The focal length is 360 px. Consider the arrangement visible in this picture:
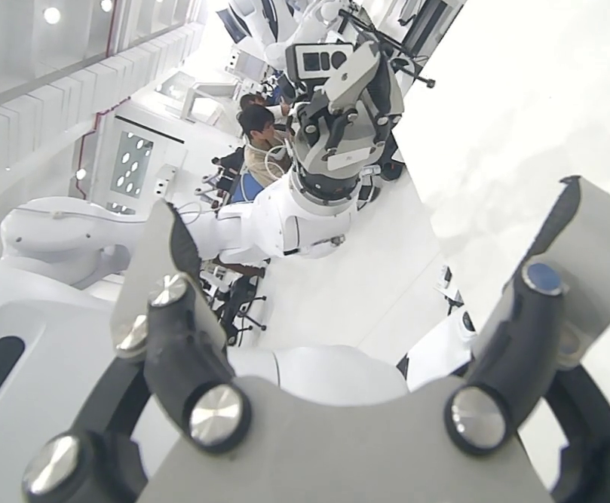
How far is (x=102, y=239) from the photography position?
56.1cm

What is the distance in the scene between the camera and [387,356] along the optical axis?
5.496 feet

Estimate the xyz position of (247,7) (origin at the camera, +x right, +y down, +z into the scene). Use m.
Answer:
(-0.235, -1.025, 1.294)

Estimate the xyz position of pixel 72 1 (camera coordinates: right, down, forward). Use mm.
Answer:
(-2888, -3153, 4178)

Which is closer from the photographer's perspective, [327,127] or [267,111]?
[327,127]

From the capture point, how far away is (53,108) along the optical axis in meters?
4.45

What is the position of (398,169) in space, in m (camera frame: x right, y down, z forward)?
(0.579, -0.502, 1.912)

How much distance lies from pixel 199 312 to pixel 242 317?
4.12 metres

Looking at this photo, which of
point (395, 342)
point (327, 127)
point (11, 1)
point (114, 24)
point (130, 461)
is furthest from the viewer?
point (114, 24)

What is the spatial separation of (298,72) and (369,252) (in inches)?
75.24

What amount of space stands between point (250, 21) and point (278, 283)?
2999mm

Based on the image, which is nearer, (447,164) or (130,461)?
(130,461)

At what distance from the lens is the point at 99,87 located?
4.79m

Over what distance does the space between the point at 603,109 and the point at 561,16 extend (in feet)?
0.47

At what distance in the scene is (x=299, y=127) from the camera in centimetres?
25.9

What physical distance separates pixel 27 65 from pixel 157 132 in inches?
63.14

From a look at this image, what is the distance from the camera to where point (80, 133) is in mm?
5023

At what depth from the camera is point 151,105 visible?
5.48 m

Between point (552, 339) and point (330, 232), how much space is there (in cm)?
33.3

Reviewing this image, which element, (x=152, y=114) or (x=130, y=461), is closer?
(x=130, y=461)

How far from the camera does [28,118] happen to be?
13.953 feet

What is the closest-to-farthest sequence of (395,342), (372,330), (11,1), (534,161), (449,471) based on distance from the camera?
(449,471) → (534,161) → (395,342) → (372,330) → (11,1)

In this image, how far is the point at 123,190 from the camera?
18.492 feet
